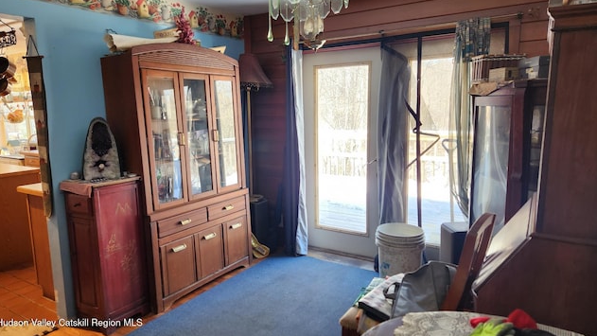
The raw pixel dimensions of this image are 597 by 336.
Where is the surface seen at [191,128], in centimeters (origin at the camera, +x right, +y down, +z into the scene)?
(-85, -32, 302)

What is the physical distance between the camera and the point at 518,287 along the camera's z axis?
3.96ft

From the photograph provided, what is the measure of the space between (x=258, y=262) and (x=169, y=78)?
1843 millimetres

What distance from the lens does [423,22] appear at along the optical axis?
2997mm

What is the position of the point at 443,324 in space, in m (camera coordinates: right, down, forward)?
(0.42, 0.46, 1.12)

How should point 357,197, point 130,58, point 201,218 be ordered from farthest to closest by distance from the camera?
point 357,197, point 201,218, point 130,58

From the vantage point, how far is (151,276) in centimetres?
271

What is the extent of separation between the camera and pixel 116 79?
2596 mm

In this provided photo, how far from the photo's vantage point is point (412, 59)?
10.4ft

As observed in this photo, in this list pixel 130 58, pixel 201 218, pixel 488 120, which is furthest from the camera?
pixel 201 218

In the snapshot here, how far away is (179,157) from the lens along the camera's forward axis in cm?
290

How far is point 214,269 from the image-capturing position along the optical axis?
318cm

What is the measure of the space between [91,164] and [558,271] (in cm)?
257

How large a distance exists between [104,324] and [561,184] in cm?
263

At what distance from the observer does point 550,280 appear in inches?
45.9

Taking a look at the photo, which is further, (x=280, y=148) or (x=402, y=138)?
(x=280, y=148)

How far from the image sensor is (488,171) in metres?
2.08

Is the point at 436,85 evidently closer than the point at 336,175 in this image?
Yes

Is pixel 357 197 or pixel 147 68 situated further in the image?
pixel 357 197

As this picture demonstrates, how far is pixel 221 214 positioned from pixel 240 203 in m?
0.24

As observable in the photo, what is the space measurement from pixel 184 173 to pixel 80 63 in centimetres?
102

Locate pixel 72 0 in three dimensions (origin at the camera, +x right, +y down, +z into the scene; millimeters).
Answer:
(-1470, -1088, 2466)

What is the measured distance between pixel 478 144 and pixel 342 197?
1725 millimetres
